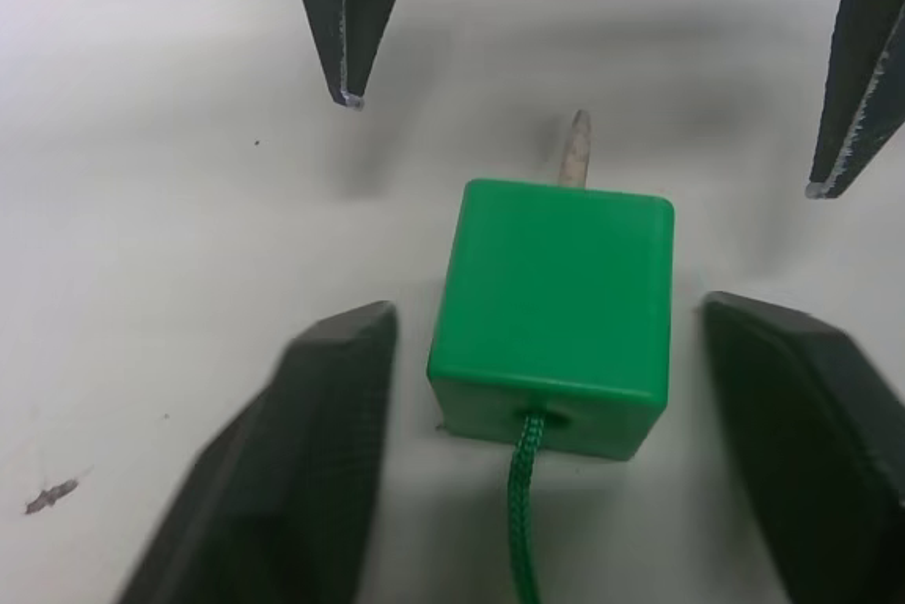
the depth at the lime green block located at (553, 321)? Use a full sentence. In this image, the depth of the lime green block located at (553, 321) is roughly 7.6 cm.
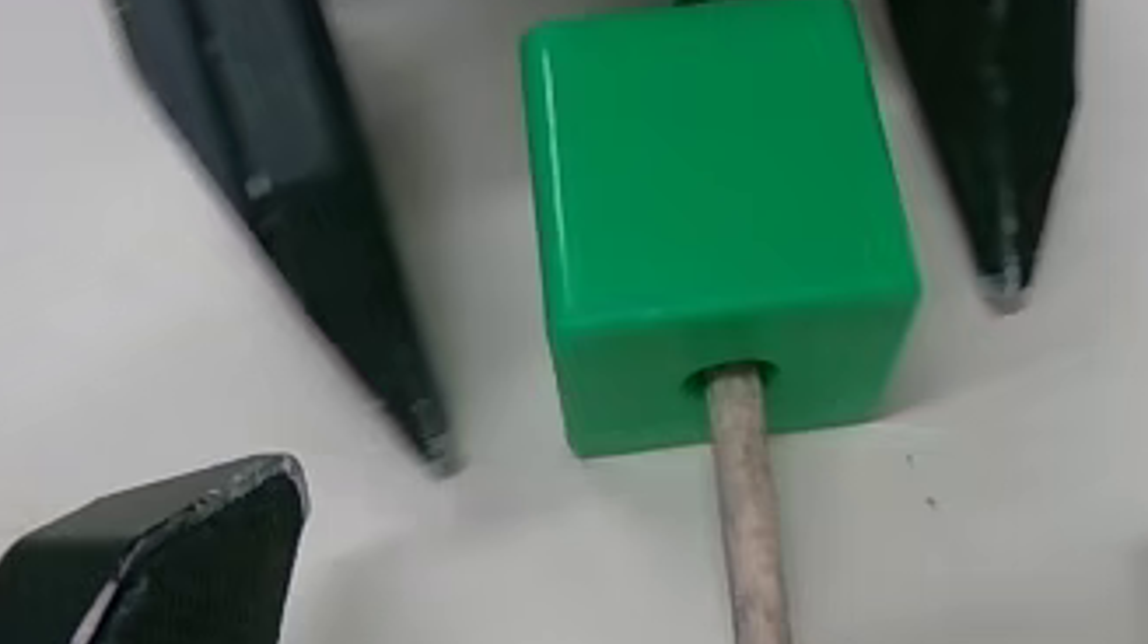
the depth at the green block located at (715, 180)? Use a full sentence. In this image, the depth of the green block located at (715, 180) is roughly 10.6 cm.
